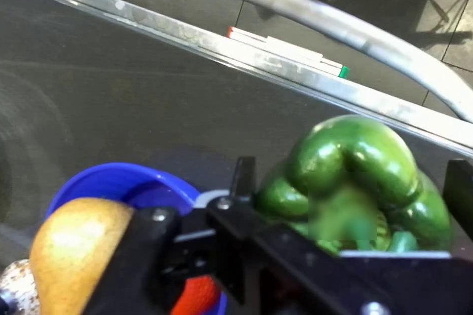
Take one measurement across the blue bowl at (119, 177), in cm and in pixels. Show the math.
Actual size ≈ 8.9 cm
Edge pixels: (58, 191), (194, 188)
Size in the image = √((194 - 58)² + (191 - 188)²) = 136 px
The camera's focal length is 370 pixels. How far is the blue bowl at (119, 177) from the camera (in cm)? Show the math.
Distance from the camera = focal length × actual size / size in the image = 370 × 8.9 / 136 = 24.2 cm
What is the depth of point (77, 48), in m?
0.276
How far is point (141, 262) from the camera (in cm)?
9.1
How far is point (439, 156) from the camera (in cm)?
21.7
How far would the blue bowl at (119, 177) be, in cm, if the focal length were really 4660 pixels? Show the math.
Distance from the camera = focal length × actual size / size in the image = 4660 × 8.9 / 136 = 305.0 cm
